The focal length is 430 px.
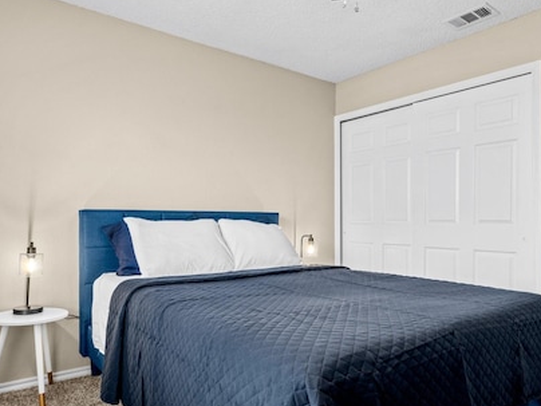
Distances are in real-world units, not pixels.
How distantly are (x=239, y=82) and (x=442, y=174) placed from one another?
1.94 meters

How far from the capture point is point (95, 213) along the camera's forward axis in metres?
2.90

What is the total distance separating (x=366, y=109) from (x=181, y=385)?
3460 mm

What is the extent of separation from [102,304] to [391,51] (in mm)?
3113

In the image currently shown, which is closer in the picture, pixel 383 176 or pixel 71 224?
pixel 71 224

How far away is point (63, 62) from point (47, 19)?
0.28m

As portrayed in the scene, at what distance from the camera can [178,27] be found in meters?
3.28

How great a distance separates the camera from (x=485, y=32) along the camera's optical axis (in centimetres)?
342

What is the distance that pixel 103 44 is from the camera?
3.07 metres

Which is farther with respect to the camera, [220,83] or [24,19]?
[220,83]

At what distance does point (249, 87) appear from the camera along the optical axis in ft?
12.8

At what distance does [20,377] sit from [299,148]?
9.72ft

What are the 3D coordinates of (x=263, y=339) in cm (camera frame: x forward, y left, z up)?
(126, 2, -41)

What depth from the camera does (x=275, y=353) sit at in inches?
45.9

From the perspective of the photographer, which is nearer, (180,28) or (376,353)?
(376,353)

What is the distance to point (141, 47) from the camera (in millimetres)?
3254

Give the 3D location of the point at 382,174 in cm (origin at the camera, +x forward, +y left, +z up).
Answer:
(418, -109, 27)

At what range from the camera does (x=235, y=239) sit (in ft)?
10.1

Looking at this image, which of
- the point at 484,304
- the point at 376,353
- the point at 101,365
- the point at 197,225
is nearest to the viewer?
the point at 376,353

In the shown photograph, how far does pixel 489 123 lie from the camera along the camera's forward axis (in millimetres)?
3368

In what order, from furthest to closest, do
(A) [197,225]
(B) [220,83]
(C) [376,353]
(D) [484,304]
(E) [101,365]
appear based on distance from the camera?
(B) [220,83], (A) [197,225], (E) [101,365], (D) [484,304], (C) [376,353]

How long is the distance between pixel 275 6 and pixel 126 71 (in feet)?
3.85

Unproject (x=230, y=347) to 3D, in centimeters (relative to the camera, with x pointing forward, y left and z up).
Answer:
(128, 12, -44)
